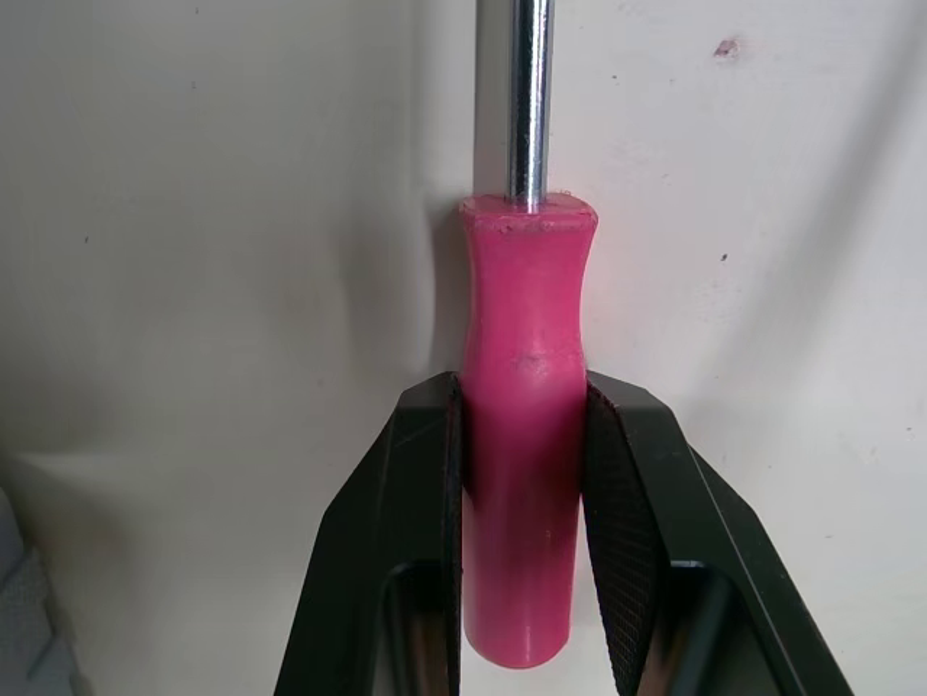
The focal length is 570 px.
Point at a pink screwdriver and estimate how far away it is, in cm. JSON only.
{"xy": [529, 235], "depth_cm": 7.9}
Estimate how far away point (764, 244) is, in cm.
9.3
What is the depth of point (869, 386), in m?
0.106
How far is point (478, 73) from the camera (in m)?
0.078
